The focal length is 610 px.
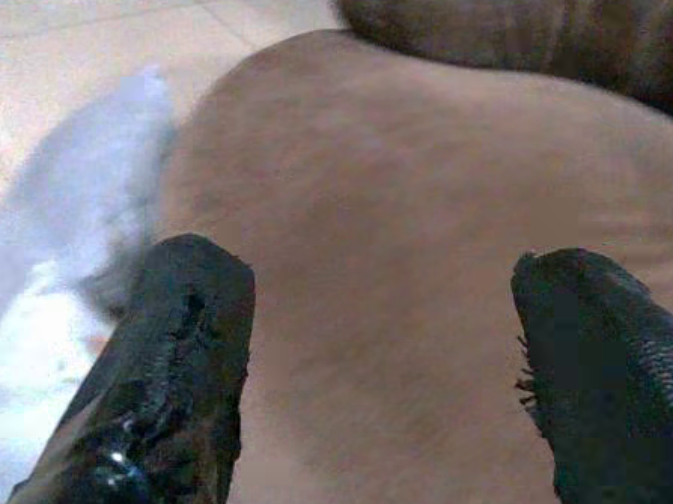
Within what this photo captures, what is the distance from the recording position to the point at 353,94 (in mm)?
464

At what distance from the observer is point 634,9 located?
0.530 m

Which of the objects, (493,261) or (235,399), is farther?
(493,261)

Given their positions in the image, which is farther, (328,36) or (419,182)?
(328,36)

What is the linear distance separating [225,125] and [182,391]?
39.5 centimetres

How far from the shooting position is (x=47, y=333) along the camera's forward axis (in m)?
0.348

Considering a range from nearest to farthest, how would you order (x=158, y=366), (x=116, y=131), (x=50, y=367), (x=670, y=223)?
(x=158, y=366) < (x=50, y=367) < (x=670, y=223) < (x=116, y=131)

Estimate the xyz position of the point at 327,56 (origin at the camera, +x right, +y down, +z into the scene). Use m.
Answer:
(-0.007, -0.171, 0.525)

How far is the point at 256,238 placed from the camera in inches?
13.93

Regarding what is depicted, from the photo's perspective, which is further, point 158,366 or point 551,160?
point 551,160

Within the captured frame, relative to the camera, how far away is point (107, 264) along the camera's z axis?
38.3cm

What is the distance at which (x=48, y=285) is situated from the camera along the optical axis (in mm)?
381

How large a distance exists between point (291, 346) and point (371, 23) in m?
0.359

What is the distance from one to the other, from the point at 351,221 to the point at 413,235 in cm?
3.7

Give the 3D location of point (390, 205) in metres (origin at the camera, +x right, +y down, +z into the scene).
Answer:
(0.033, -0.028, 0.365)

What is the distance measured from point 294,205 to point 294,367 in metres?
0.109

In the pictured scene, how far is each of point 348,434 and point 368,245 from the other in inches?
4.29

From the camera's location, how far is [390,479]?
0.863ft

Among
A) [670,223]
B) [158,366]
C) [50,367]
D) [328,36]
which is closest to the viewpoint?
[158,366]

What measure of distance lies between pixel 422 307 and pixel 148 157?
0.877 feet

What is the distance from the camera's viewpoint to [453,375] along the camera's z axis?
11.53 inches

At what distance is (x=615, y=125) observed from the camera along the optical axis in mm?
503

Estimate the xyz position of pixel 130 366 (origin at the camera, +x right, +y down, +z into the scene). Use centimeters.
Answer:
(-2.2, 1.2, 6.5)
